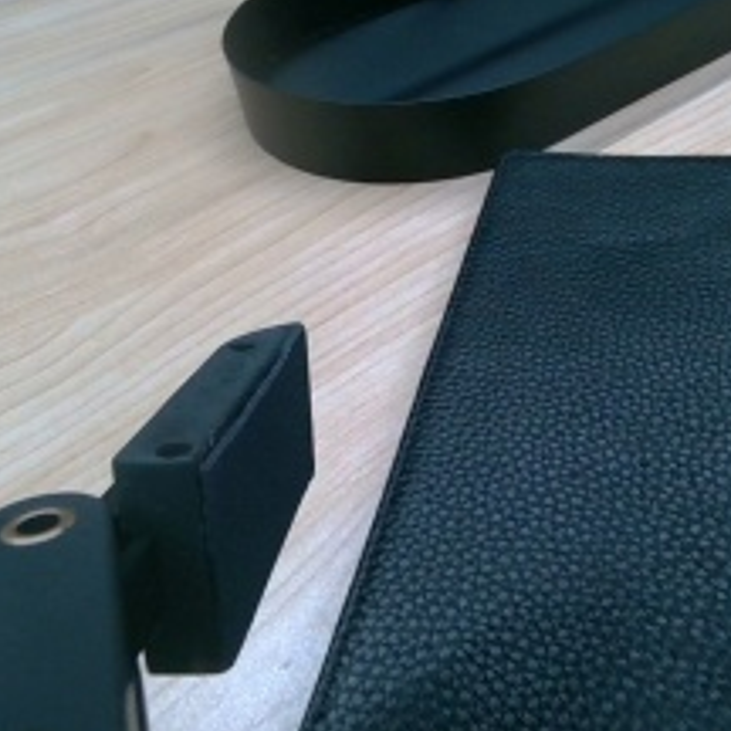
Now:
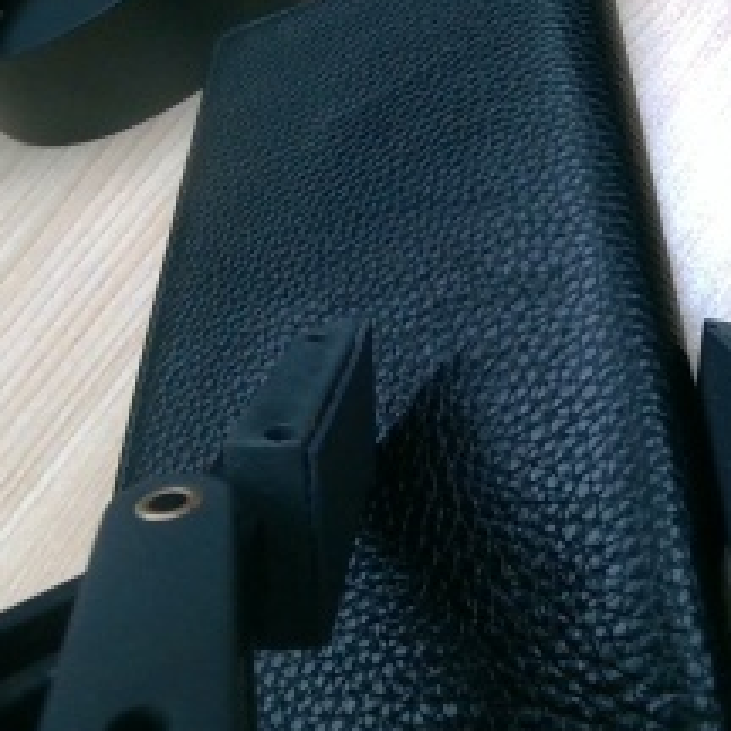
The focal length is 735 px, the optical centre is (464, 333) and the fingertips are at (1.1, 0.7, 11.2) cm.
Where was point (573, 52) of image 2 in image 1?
out of view
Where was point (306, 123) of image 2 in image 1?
[579, 238]
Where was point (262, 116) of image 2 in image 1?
[541, 221]
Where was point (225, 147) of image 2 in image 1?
[507, 232]
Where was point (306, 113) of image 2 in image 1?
[580, 231]
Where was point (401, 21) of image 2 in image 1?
[664, 196]
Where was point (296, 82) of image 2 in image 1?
[572, 207]
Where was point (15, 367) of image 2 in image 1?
[257, 326]
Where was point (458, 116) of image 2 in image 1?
[699, 274]
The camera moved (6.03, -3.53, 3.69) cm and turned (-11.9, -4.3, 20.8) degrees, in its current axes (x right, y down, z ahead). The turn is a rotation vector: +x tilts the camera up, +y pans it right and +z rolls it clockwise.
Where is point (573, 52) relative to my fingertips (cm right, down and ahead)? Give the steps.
In image 1: out of view, so can't triangulate
Depth ~ 12.7 cm
Right of the camera = (x - centre x) * depth / focal length = (573 - 464) * 12.7 / 735 = 1.9 cm
Down from the camera = (y - centre y) * depth / focal length = (52 - 333) * 12.7 / 735 = -4.9 cm
From the fingertips = (right, down, depth) - fingertips = (1.9, -4.9, 12.7) - (1.1, 0.7, 11.2) = (0.8, -5.6, 1.5) cm
Between the fingers? no
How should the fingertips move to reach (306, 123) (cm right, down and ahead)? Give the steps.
In image 1: (579, 238)
Lens distortion: small
Corrected for the turn = (579, 238) rotated by (11.9, 4.3, -20.8) degrees = (570, 29)
Disparity in x = 570 - 306 = 264 px
Pixels from centre = 570 - 464 = 106 px
Depth = (focal length * move right - pixels from centre * move ahead) / disparity = (735 * 6.03 - 106 * 3.69) / 264 = (4432.05 - 391.14) / 264 = 4040.91 / 264 = 15.3 cm
Right of the camera = (x - centre x) * depth / focal length = (306 - 464) * 15.3 / 735 = -3.3 cm
Down from the camera = (y - centre y) * depth / focal length = (123 - 333) * 15.3 / 735 = -4.4 cm
From the fingertips = (right, down, depth) - fingertips = (-3.3, -4.4, 15.3) - (1.1, 0.7, 11.2) = (-4.4, -5.1, 4.1) cm
Between the fingers? no
